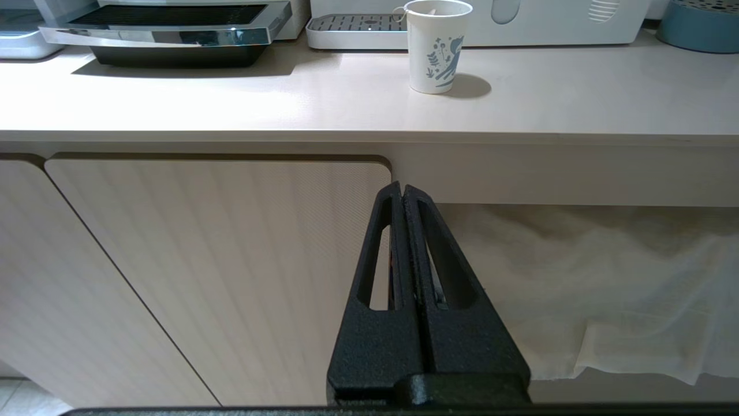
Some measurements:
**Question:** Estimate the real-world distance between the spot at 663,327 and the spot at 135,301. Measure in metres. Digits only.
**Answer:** 0.94

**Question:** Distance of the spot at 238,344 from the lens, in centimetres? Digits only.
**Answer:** 69

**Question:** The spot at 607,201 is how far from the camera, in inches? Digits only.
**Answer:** 18

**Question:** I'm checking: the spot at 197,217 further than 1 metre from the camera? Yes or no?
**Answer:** no

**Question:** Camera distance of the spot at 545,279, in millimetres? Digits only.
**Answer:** 697

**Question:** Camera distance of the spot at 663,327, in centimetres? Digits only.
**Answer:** 70

